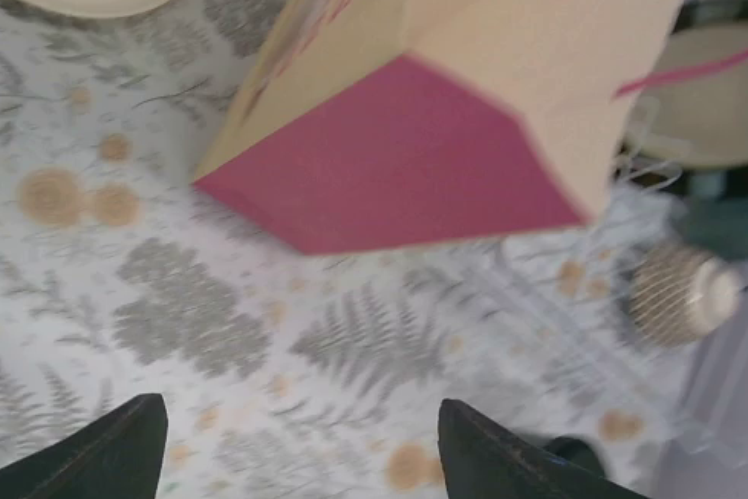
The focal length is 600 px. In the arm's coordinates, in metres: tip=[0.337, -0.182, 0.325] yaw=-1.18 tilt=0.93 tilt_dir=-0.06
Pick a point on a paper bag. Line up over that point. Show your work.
Paper bag: pixel (439, 114)
Spot straight below the gripper: (82, 339)
Gap right in the picture ≈ 0.083 m
Gap up in the picture ≈ 0.098 m
Picture right, in the arm's axes = (cos(yaw), sin(yaw)) = (cos(-1.18), sin(-1.18)) = (0.381, -0.925)
Picture up, in the arm's axes = (-sin(yaw), cos(yaw)) = (0.925, 0.381)
Move = gap right × picture right + gap up × picture up = 0.083 × (0.381, -0.925) + 0.098 × (0.925, 0.381) = (0.122, -0.039) m
New position = tip + move = (0.337, -0.182) + (0.122, -0.039) = (0.459, -0.221) m
Length of the move = √(0.122² + (-0.039)²) = 0.128 m
Already lined up (within 0.02 m)? 0.128 ≥ 0.02, so no
